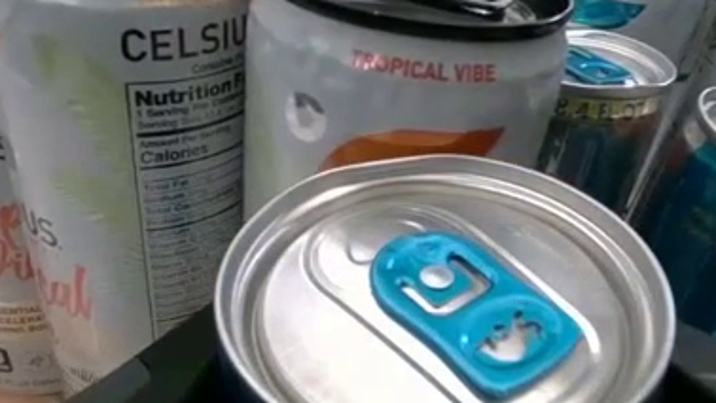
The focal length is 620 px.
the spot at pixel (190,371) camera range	7 centimetres
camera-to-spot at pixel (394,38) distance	9 centimetres
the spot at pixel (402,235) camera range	8 centimetres
